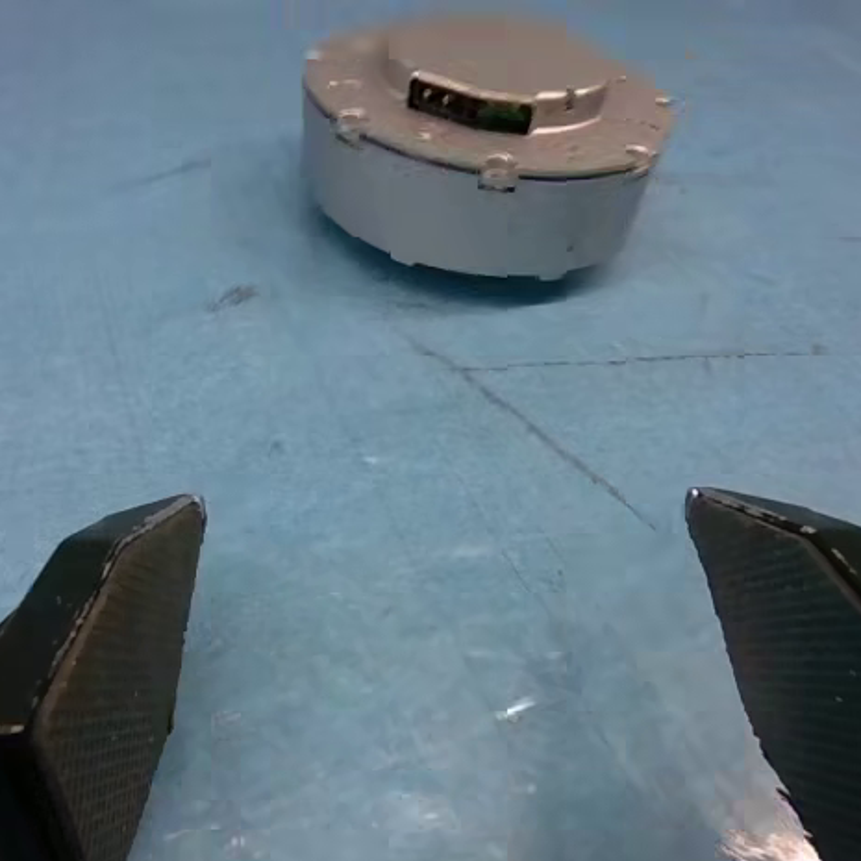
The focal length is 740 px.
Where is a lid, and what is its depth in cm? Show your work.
Position in the image: (495, 71)
Endpoints: (306, 74), (669, 113)
Size in pixels = sqrt((669 - 306)^2 + (113 - 74)^2) = 365 px
Real size ≈ 8.5 cm
Distance from the camera = focal length * real size / size in pixels = 740 * 8.5 / 365 = 17.2 cm
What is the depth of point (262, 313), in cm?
16.6
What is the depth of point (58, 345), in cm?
15.3
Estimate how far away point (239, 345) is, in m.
0.158
